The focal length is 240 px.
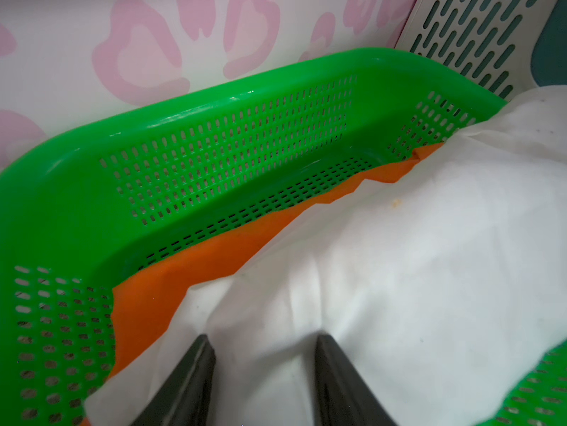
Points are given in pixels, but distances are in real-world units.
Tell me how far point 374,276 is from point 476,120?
206mm

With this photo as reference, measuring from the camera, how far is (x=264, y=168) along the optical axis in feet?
0.814

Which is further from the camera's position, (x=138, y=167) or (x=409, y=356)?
(x=138, y=167)

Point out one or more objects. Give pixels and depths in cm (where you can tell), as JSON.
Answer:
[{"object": "orange cloth", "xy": [190, 272]}, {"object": "basket", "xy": [190, 121], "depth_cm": 17.3}, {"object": "fabric", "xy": [429, 276], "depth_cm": 9.8}]

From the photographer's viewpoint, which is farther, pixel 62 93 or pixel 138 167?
pixel 138 167

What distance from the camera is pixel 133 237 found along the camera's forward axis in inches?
7.66

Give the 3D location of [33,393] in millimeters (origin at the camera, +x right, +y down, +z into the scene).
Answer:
(-111, 75, 97)

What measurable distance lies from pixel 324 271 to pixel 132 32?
0.168 m

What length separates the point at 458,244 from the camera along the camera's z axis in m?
0.102

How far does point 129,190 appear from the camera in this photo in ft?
0.560

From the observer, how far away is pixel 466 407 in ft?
0.320

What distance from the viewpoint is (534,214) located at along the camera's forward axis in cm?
11.2

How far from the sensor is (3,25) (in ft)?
0.333

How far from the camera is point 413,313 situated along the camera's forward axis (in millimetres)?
96

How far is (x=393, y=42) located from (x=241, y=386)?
0.387 meters

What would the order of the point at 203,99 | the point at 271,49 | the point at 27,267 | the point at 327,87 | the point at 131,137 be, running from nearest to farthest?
the point at 27,267 < the point at 131,137 < the point at 203,99 < the point at 271,49 < the point at 327,87

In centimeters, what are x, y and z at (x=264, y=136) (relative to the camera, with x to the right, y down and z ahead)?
(-1.9, -6.8, 22.5)
